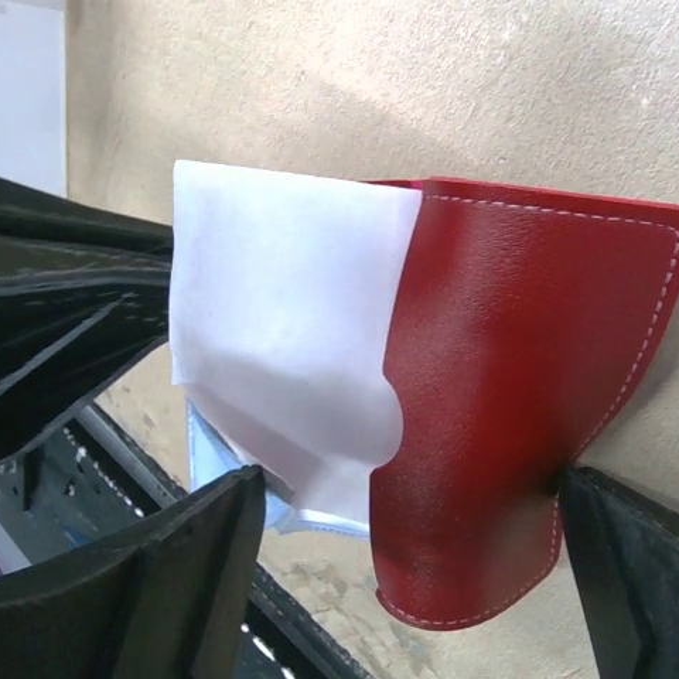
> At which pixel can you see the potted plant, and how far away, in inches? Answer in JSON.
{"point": null, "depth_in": null}
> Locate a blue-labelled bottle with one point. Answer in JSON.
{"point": null}
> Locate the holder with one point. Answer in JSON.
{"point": [518, 367]}
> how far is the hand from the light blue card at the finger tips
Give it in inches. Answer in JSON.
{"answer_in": 2.1}
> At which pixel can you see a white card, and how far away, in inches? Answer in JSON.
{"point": [277, 311], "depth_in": 5.4}
